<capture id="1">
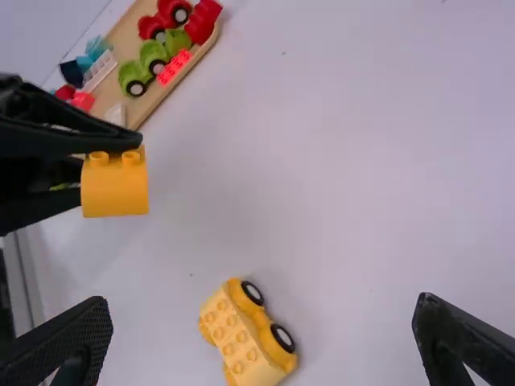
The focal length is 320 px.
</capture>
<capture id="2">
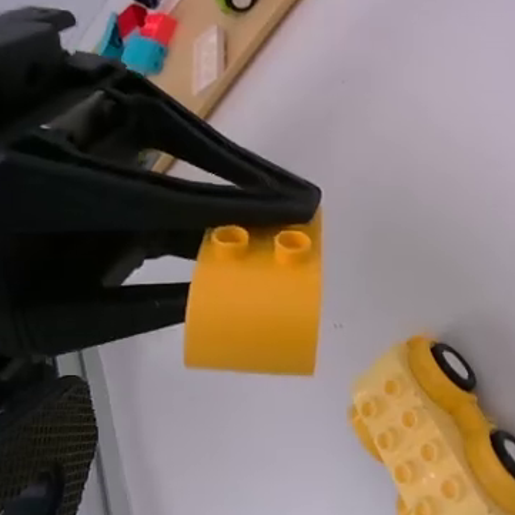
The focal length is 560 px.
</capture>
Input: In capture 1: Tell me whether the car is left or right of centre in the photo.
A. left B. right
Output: A
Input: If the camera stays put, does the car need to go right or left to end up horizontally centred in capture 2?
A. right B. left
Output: B
